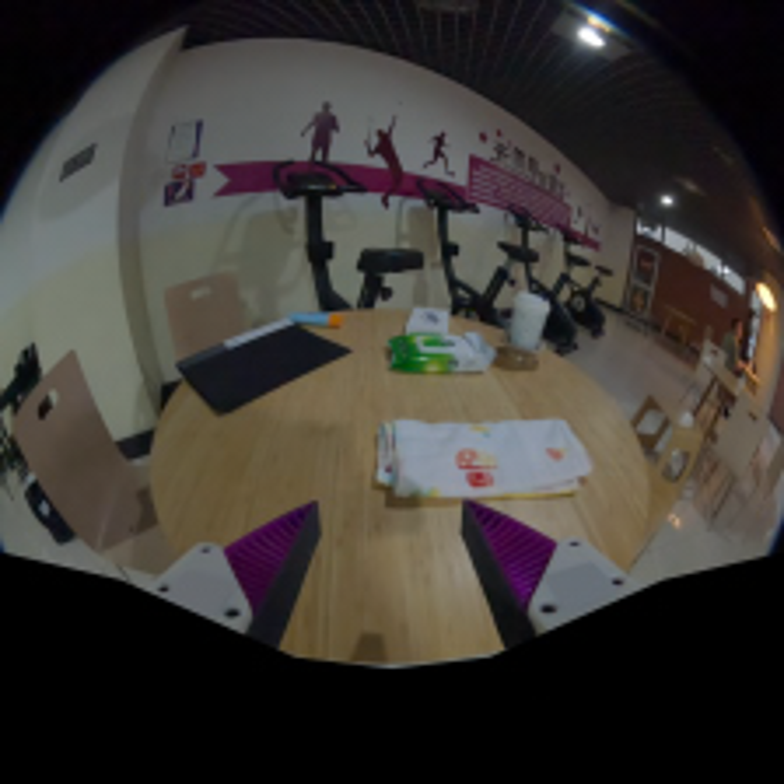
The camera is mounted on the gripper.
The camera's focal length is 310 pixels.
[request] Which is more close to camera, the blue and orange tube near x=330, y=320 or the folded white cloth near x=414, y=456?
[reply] folded white cloth
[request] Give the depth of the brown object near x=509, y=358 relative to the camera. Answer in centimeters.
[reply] 66.7
